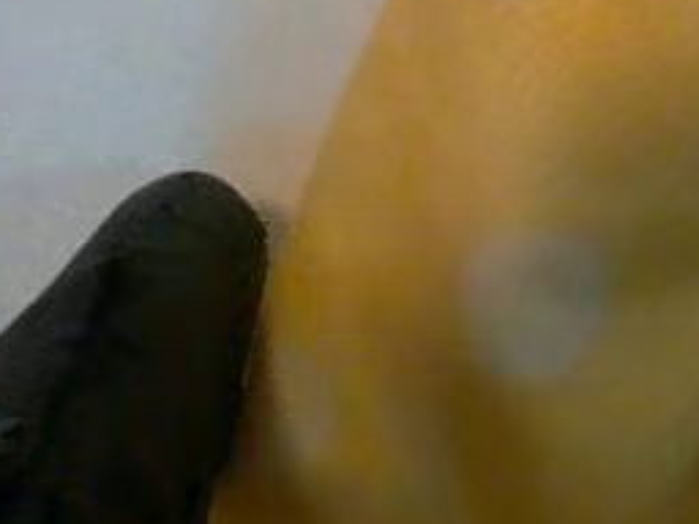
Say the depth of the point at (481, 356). The distance between the lens and the point at (481, 356) is 3.3 inches.
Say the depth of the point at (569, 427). The distance between the lens and the point at (569, 427) is 3.4 inches.
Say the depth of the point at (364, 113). The distance between the lens and the point at (364, 113) is 3.5 inches.
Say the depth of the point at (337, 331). The distance between the lens and the point at (337, 331) is 3.6 inches.
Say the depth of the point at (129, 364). The distance between the lens and the point at (129, 364) is 3.0 inches.
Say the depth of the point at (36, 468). The distance between the lens and the point at (36, 468) is 2.6 inches.
